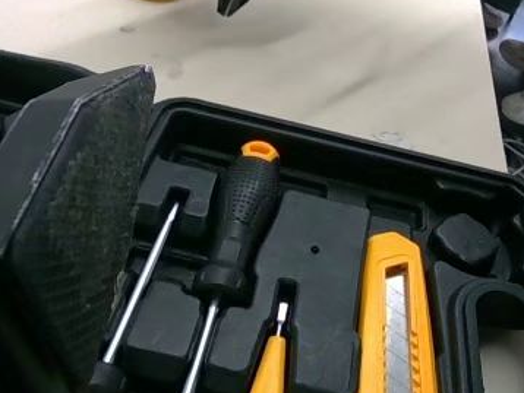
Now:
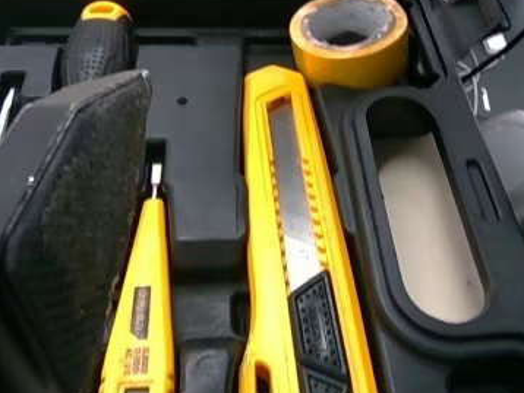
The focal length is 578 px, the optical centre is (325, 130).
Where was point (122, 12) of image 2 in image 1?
[275, 154]
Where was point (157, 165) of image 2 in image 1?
[284, 304]
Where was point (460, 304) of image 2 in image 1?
out of view
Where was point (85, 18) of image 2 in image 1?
[246, 154]
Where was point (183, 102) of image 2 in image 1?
[316, 252]
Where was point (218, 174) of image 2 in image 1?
[338, 328]
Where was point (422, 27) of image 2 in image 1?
out of view
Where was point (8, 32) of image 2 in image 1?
[174, 147]
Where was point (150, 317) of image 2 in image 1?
out of view
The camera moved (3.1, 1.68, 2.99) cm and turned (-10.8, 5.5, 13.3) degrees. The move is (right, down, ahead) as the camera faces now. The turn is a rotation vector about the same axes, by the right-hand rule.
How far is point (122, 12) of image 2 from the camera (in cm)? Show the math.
Same point in image 1: (275, 154)
Lens distortion: small
Without the rotation = (275, 154) rotated by (10.8, -5.5, -13.3) degrees = (212, 63)
Disparity in x = 212 - 122 = 90 px
Pixels from centre = 212 - 325 = -113 px
Depth = (focal length * move right - pixels from centre * move ahead) / disparity = (578 * 3.1 - (-113) * 2.99) / 90 = (1791.8 - (-337.87)) / 90 = 2129.67 / 90 = 23.7 cm
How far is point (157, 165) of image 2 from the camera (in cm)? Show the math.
Same point in image 1: (284, 304)
Lens distortion: small
Without the rotation = (284, 304) rotated by (10.8, -5.5, -13.3) degrees = (258, 203)
Disparity in x = 258 - 157 = 101 px
Pixels from centre = 258 - 325 = -67 px
Depth = (focal length * move right - pixels from centre * move ahead) / disparity = (578 * 3.1 - (-67) * 2.99) / 101 = (1791.8 - (-200.33)) / 101 = 1992.13 / 101 = 19.7 cm
